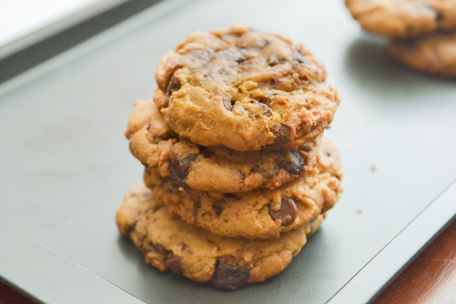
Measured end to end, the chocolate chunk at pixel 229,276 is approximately 0.016 meters.
